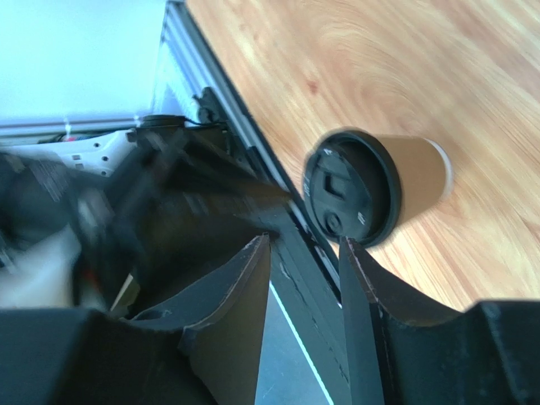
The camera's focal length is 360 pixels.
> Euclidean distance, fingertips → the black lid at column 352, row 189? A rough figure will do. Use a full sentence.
The gap between the jaw tips and the black lid at column 352, row 189 is about 10cm.
